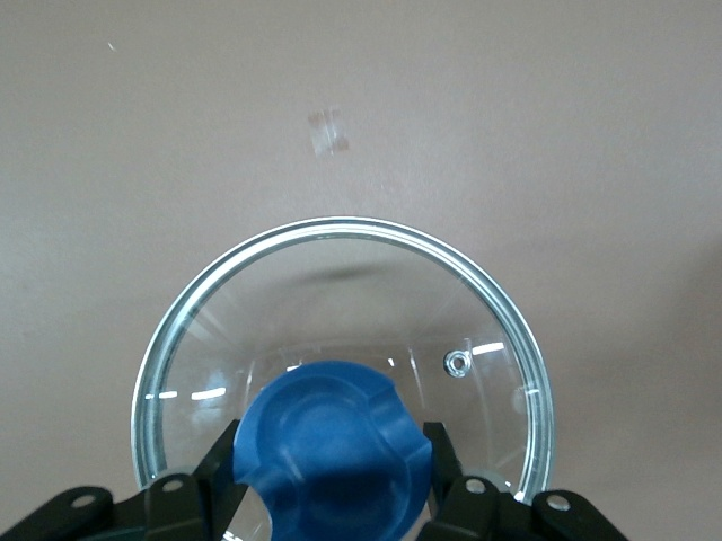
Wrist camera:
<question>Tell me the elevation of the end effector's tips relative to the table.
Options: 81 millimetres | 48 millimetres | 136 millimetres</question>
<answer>136 millimetres</answer>
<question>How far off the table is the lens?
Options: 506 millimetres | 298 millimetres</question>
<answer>298 millimetres</answer>
